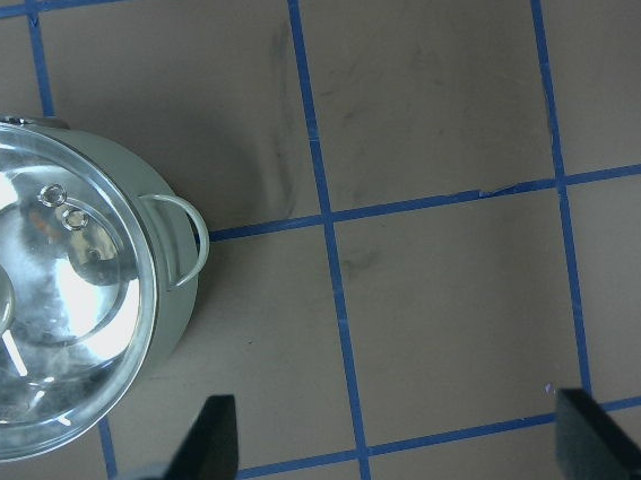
> How much do the fingers need to go left or right to get in line with the lid?
9.3 inches to the left
> Give the depth of the lid relative to the camera.
16.4 inches
